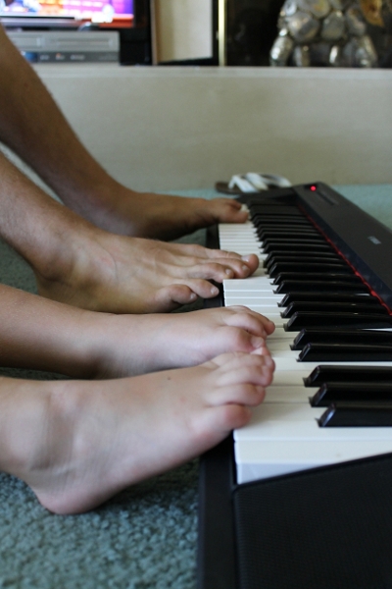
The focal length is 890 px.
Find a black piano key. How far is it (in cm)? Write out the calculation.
Pixel: (333, 307)
Edges: (280, 313), (386, 308)
Size in pixels = √((386 - 280)² + (313 - 308)²) = 106 px
True size ≈ 9.0 cm
Depth = focal length × true size / size in pixels = 890 × 9.0 / 106 = 75.6 cm
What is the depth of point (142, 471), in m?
0.605
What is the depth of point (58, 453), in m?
0.608
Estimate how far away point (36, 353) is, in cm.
72.2
